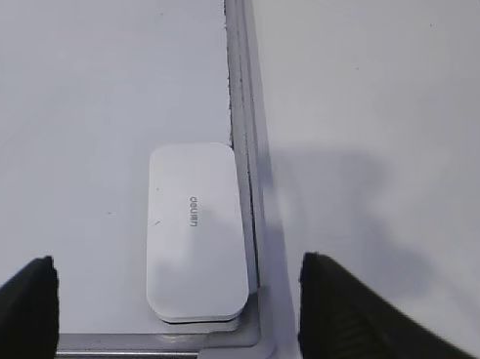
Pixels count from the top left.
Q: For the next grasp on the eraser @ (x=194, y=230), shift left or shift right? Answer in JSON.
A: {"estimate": "right"}
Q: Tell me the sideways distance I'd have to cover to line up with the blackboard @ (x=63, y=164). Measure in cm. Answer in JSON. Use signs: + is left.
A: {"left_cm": 8.6}
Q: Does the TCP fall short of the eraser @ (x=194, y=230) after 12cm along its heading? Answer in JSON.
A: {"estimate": true}
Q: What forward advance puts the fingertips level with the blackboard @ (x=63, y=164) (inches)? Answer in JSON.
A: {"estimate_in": 10.2}
